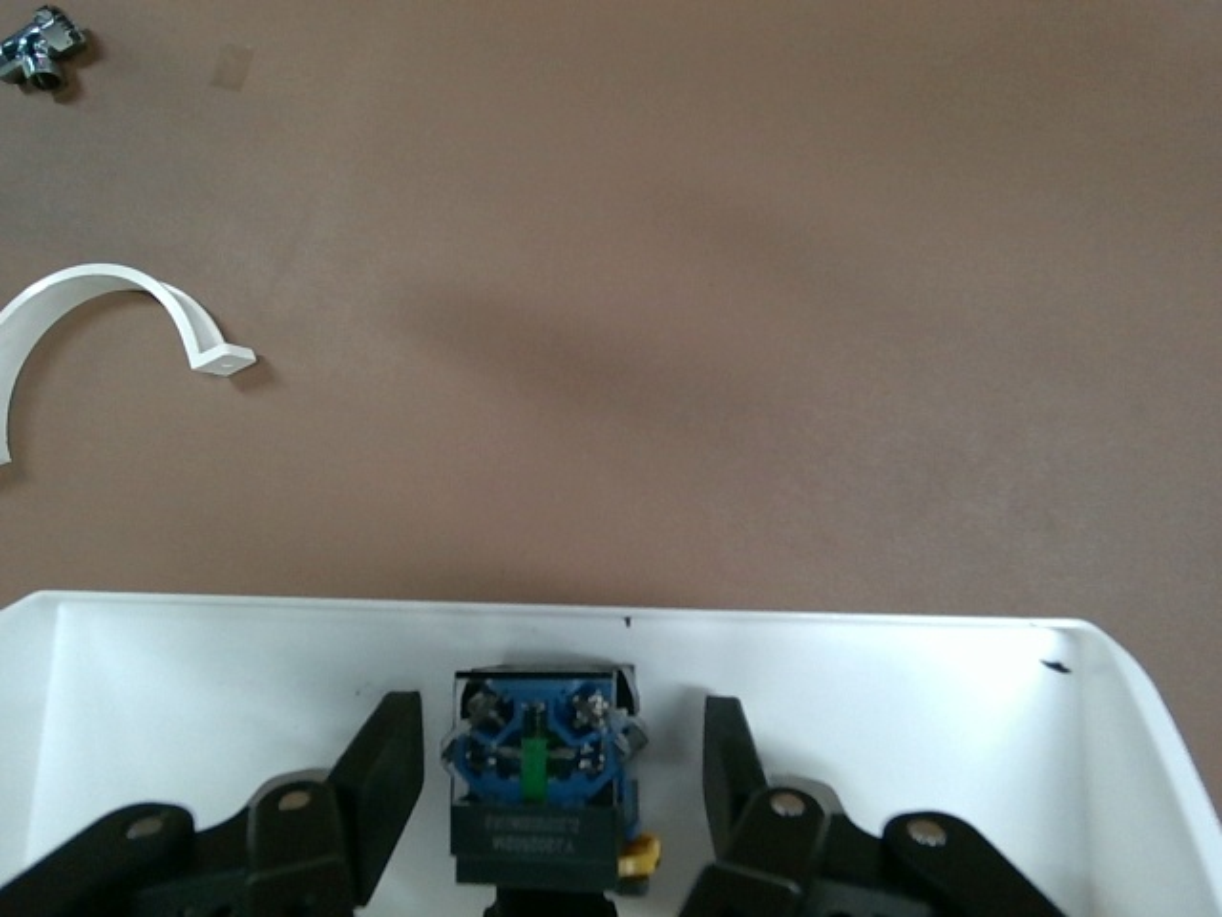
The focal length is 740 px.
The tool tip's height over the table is 215 mm.
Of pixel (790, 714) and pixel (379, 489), pixel (379, 489) is lower.
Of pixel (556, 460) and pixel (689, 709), pixel (689, 709) is higher.
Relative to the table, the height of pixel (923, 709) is 206 mm.
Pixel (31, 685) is 213 mm above the table.
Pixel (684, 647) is 207 mm above the table.
